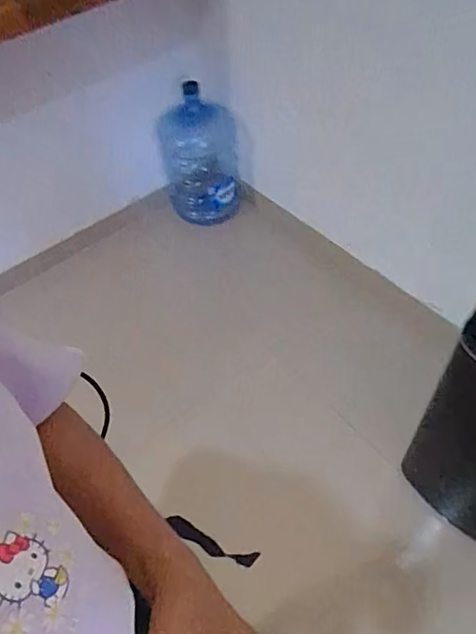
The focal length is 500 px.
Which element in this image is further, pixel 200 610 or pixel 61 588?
pixel 200 610

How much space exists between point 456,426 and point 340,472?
45.7 centimetres

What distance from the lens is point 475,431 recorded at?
1012 mm

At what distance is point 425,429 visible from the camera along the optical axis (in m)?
1.102

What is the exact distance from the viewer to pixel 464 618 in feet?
3.866

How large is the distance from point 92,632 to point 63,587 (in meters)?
0.029

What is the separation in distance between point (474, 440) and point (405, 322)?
33.6 centimetres

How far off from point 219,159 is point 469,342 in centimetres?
121.7

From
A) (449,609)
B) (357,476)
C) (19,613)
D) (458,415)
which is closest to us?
(19,613)

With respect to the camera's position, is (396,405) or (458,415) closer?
(458,415)

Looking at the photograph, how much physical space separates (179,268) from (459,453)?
123.0 centimetres

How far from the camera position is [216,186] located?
190.1cm

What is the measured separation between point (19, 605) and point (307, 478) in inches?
52.72

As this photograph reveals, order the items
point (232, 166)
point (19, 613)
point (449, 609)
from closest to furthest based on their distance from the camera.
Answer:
point (19, 613) < point (449, 609) < point (232, 166)

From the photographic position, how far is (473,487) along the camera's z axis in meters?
1.077

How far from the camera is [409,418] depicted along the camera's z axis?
1314mm

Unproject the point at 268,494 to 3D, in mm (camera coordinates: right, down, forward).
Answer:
(89, 521, 1467)

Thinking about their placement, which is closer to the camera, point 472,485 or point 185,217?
point 472,485

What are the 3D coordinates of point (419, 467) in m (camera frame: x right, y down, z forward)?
(0.420, 0.349, 1.155)

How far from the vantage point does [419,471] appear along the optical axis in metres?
1.158

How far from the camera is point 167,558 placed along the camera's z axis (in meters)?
0.287

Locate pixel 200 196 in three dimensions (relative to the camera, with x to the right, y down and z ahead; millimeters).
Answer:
(-148, -470, 1948)

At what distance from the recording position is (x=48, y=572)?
194mm
